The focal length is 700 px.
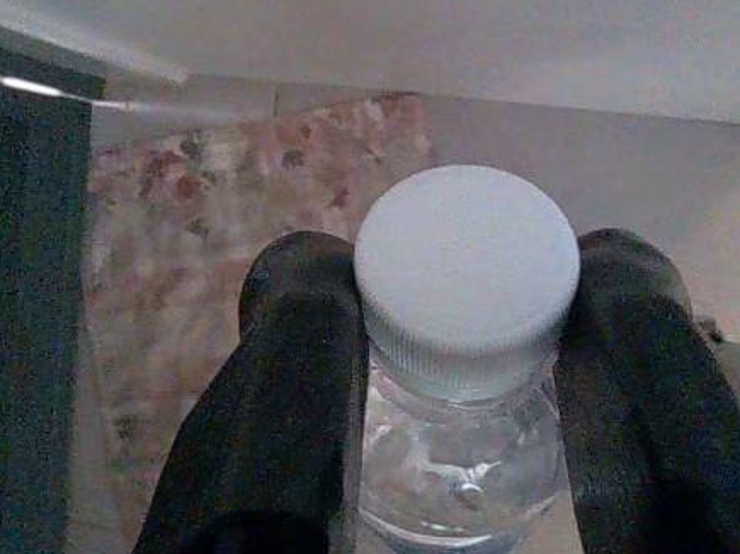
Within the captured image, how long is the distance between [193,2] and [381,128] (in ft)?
0.863

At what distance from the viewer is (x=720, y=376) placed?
0.064 m

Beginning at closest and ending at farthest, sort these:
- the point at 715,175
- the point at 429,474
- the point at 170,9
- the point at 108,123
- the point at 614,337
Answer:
the point at 614,337
the point at 429,474
the point at 170,9
the point at 715,175
the point at 108,123

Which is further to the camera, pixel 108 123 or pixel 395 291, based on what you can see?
pixel 108 123

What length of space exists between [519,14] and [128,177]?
48.8 cm

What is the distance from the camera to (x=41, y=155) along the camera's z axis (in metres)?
0.692

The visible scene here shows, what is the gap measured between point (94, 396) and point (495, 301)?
0.772 metres

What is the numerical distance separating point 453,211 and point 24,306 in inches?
28.34

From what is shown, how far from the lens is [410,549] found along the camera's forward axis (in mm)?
134

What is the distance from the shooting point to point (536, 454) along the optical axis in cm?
11.9

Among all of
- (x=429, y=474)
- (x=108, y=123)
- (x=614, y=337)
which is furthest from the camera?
(x=108, y=123)

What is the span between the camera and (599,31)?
398 mm

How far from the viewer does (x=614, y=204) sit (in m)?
0.627

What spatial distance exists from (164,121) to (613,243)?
27.20 inches

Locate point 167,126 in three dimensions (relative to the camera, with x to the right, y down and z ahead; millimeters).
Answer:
(-208, -156, 716)

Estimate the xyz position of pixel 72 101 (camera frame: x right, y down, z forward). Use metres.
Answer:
(-0.298, -0.178, 0.701)

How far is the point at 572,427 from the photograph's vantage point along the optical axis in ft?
0.284

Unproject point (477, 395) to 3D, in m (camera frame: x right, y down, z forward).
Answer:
(0.014, 0.015, 0.091)

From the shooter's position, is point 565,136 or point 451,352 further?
point 565,136

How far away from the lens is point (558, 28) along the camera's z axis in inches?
15.70

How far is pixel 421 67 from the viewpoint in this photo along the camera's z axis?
21.37 inches

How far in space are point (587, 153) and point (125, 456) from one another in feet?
1.904

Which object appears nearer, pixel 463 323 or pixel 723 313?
pixel 463 323
